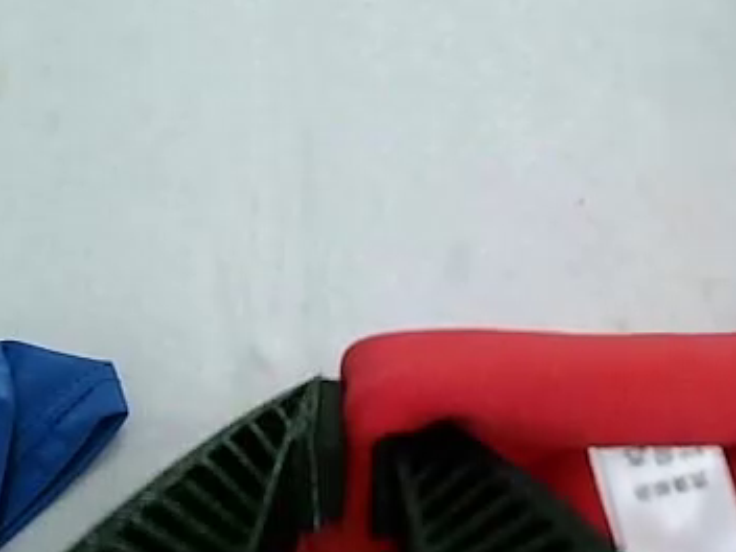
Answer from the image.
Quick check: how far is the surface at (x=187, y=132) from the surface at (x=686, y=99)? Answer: Best guess: 5.6 in.
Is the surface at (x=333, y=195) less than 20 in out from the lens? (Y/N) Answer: Y.
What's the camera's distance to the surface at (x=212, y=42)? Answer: Close to 11.7 in.
